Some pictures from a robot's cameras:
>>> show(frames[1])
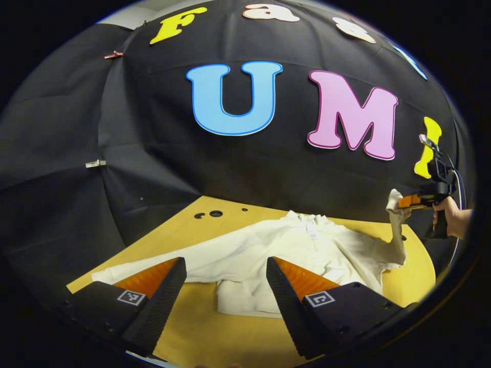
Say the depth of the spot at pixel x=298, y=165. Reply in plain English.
Depth: 53.8 cm.

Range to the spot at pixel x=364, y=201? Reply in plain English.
About 52.1 cm.

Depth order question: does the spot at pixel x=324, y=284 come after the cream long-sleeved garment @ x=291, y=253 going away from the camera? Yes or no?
No.

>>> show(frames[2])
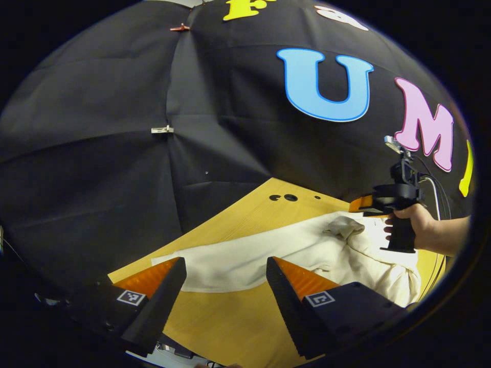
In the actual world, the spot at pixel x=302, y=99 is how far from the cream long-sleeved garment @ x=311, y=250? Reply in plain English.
Around 51.0 cm.

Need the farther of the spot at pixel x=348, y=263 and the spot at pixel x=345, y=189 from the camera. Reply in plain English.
That's the spot at pixel x=345, y=189.

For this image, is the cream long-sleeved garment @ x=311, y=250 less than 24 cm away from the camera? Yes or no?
No.

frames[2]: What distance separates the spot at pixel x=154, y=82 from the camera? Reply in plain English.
Estimated at 46.7 cm.

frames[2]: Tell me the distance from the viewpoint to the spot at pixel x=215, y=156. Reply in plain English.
Somewhere near 69.5 cm.

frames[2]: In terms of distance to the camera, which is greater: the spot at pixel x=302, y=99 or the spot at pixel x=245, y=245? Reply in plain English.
It's the spot at pixel x=302, y=99.

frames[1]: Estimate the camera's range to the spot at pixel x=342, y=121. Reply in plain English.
Estimated at 41.4 cm.

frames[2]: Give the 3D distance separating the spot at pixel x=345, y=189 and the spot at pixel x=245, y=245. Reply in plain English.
That's roughly 47.7 cm.

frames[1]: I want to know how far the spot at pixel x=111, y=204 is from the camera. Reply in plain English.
Its depth is about 56.1 cm.

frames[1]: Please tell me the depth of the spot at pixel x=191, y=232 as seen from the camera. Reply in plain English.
The depth is 48.1 cm.

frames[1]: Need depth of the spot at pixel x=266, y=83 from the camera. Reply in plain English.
Its depth is about 42.8 cm.

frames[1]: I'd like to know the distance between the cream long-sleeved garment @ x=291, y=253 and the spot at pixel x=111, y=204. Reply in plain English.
I'd say 76.8 cm.

